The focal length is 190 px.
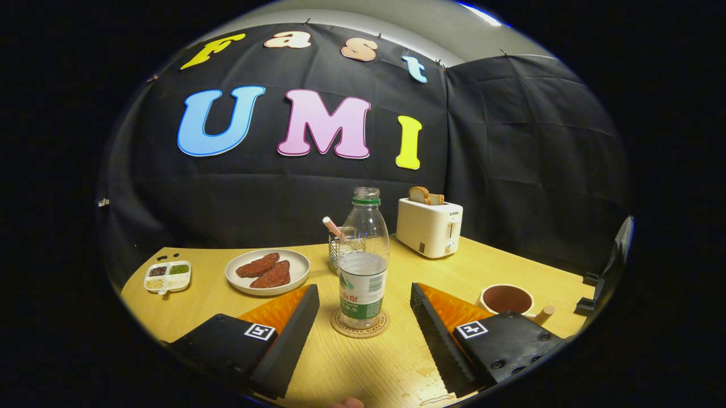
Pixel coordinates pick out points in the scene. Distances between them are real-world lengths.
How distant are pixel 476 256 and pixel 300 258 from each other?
497mm

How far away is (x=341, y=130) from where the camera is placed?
0.595 m

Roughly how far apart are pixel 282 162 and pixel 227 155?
186mm

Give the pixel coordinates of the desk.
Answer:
(363,368)

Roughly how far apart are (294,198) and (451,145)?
94.3cm

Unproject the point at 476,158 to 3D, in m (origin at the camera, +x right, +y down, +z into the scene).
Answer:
(0.621, -0.348, 0.905)

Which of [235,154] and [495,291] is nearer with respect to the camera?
[495,291]

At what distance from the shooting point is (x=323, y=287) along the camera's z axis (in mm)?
326

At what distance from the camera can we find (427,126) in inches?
33.69

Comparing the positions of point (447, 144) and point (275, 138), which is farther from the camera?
point (447, 144)

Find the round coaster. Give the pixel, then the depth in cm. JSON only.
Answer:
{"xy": [360, 333], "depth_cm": 20.9}

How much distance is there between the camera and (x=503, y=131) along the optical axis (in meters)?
0.735

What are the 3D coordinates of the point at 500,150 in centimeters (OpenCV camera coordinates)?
(72.5, -38.5, 77.9)

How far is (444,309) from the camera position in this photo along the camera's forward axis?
95 millimetres

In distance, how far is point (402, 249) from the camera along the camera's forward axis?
0.542 metres

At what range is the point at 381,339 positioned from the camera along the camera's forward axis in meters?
0.199

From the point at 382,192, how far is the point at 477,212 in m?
0.607

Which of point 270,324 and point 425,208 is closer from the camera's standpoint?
point 270,324

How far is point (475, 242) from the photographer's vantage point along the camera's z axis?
0.598 m
